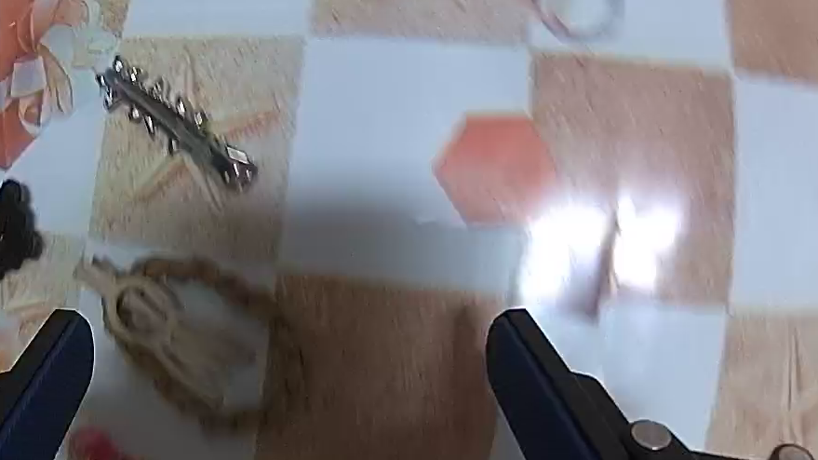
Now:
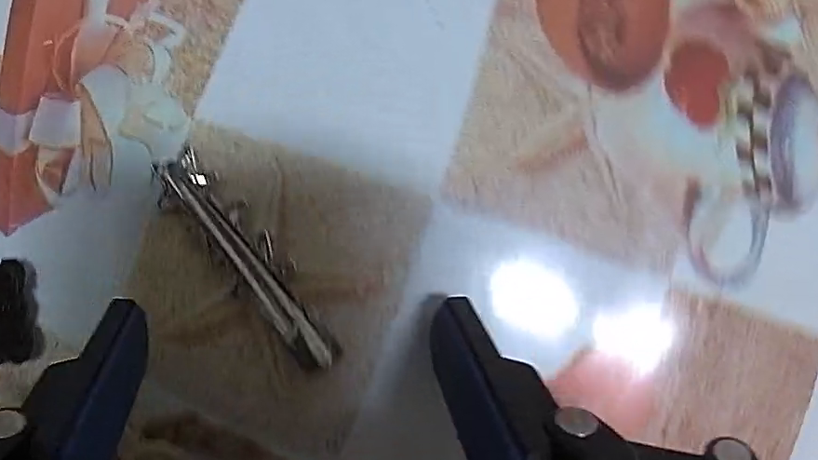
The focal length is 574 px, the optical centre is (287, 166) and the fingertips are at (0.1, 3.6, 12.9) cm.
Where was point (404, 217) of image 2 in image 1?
[284, 57]
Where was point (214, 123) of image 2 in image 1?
[136, 37]
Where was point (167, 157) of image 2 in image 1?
[105, 68]
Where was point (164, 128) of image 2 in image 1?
[102, 53]
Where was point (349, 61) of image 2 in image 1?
out of view
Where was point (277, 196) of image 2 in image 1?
[189, 72]
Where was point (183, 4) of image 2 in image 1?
out of view
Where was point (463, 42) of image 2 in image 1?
out of view
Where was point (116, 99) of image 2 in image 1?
[66, 44]
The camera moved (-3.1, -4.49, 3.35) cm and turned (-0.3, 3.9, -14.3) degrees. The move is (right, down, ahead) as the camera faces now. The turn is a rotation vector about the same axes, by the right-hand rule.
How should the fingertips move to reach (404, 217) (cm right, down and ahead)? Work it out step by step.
In image 1: (284, 57)
Lens distortion: small
Without the rotation = (284, 57) rotated by (0.3, -3.9, 14.3) degrees = (273, 52)
Disparity in y = 52 - 217 = -165 px
Pixels from centre = 52 - 166 = -114 px
Depth = (focal length * move down - pixels from centre * move ahead) / disparity = (574 * (-4.49) - (-114) * 3.35) / (-165) = (-2577.26 - (-381.9)) / (-165) = -2195.36 / (-165) = 13.3 cm
Right of the camera = (x - centre x) * depth / focal length = (404 - 287) * 13.3 / 574 = 2.7 cm
Down from the camera = (y - centre y) * depth / focal length = (217 - 166) * 13.3 / 574 = 1.2 cm
Offset = (right, down, depth) - fingertips = (2.7, 1.2, 13.3) - (0.1, 3.6, 12.9) = (2.6, -2.4, 0.4) cm
Would closing now pinch that exact spot? no
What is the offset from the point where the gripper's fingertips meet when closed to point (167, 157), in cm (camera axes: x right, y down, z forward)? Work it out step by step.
In image 1: (105, 68)
Lens distortion: small
Without the rotation = (105, 68) rotated by (0.3, -3.9, 14.3) degrees = (92, 15)
Disparity in y = 15 - 157 = -142 px
Pixels from centre = 15 - 166 = -151 px
Depth = (focal length * move down - pixels from centre * move ahead) / disparity = (574 * (-4.49) - (-151) * 3.35) / (-142) = (-2577.26 - (-505.85)) / (-142) = -2071.41 / (-142) = 14.6 cm
Right of the camera = (x - centre x) * depth / focal length = (167 - 287) * 14.6 / 574 = -3.1 cm
Down from the camera = (y - centre y) * depth / focal length = (157 - 166) * 14.6 / 574 = -0.2 cm
Offset = (right, down, depth) - fingertips = (-3.1, -0.2, 14.6) - (0.1, 3.6, 12.9) = (-3.2, -3.8, 1.7) cm
Would closing now pinch that exact spot? no
